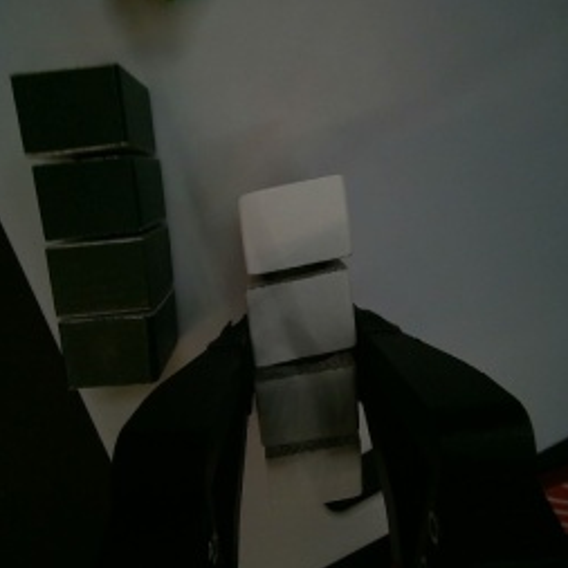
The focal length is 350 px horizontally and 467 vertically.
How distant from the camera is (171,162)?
0.162 meters

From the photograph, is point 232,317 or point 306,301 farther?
point 232,317

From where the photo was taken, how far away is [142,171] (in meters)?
0.137

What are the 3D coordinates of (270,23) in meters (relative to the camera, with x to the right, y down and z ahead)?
(-0.006, -0.088, 0.157)

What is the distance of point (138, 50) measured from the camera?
0.507 feet

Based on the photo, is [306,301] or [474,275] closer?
[306,301]

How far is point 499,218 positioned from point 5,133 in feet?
0.776

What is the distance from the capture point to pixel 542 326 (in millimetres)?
190

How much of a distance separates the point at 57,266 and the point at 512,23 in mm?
217

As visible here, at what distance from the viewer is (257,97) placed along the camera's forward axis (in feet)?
0.529

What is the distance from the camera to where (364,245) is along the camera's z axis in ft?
0.576

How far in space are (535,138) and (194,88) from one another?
0.552ft

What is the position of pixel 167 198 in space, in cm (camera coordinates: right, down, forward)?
(-5.5, -3.0, 16.5)

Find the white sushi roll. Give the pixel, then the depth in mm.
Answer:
(301, 313), 107 mm

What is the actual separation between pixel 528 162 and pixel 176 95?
0.573 ft

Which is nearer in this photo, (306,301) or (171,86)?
(306,301)

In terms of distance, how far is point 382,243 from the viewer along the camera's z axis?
17.6cm

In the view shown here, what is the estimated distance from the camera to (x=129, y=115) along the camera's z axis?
129 millimetres

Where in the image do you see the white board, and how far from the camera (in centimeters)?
[479, 268], 18.2 centimeters
